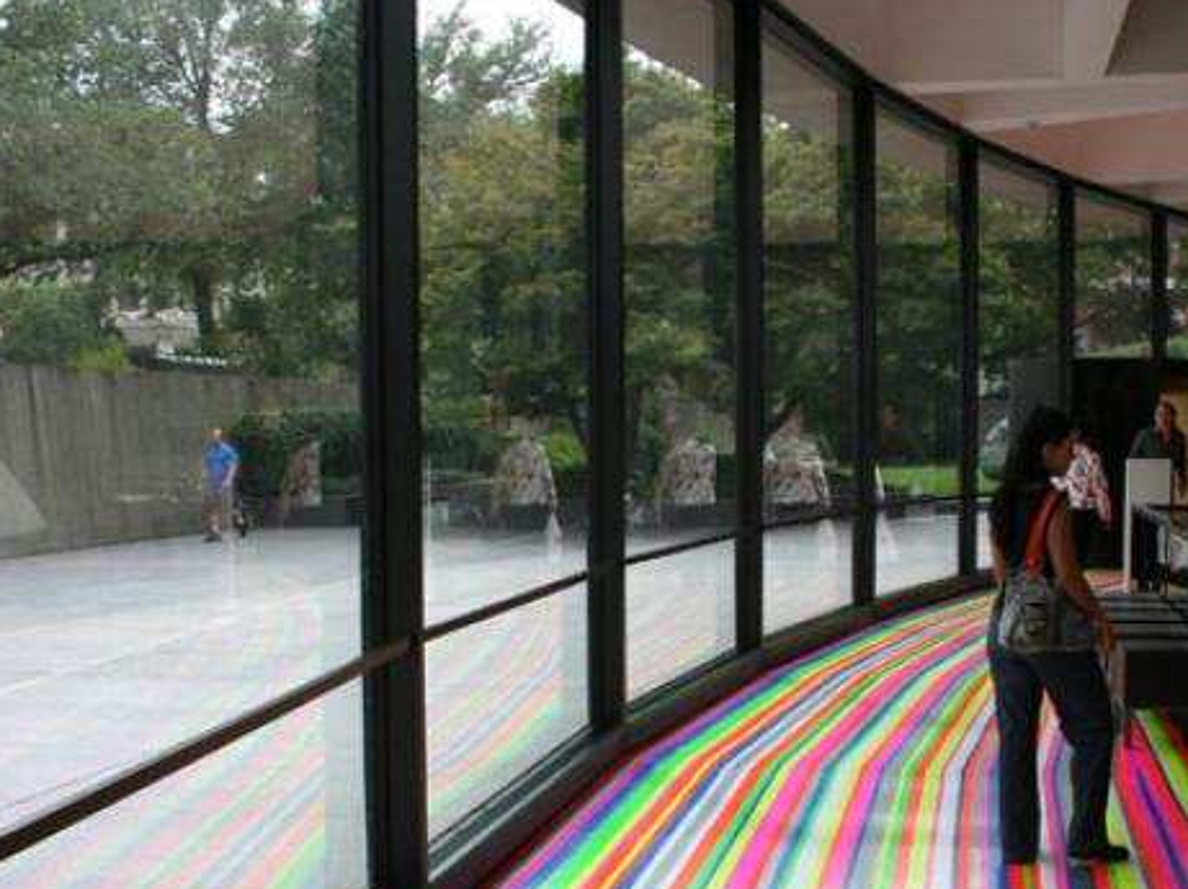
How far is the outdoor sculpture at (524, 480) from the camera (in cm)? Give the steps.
Edges: (524, 431), (524, 530)
Real span ~ 37.8 cm
Span in the image = 530 - 431 = 99 px
Focal length ~ 1530 px
Depth = focal length * real span / span in the image = 1530 * 37.8 / 99 = 584.2 cm
